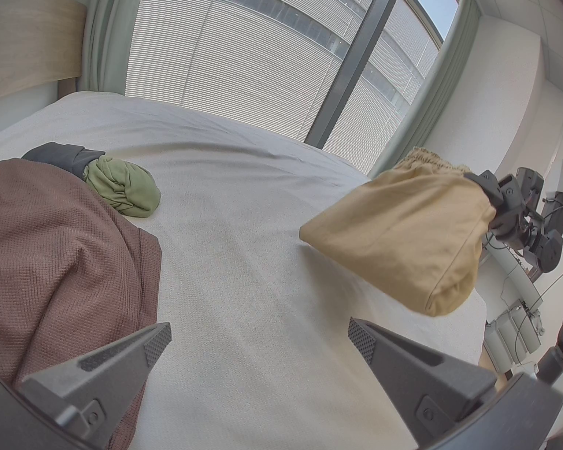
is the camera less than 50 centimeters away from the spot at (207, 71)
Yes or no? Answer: no
